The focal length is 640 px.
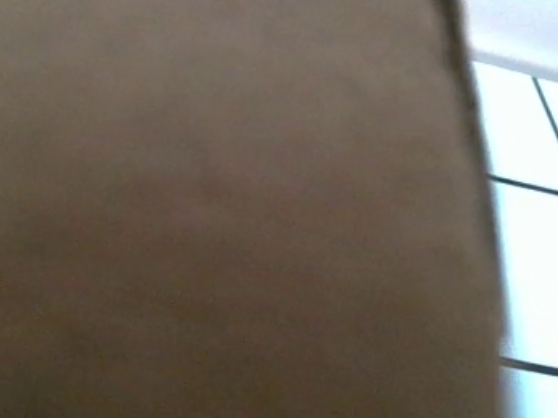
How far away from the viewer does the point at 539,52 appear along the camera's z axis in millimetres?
418

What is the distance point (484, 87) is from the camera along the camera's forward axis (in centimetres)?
36.6

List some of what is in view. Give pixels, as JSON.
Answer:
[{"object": "paper box", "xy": [79, 249]}]

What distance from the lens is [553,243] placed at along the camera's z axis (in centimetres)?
29.7

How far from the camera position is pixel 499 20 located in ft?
1.319

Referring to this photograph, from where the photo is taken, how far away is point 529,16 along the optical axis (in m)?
0.403

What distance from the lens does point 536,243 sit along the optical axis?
294mm

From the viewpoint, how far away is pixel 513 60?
1.332 ft

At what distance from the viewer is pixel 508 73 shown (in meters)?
0.383
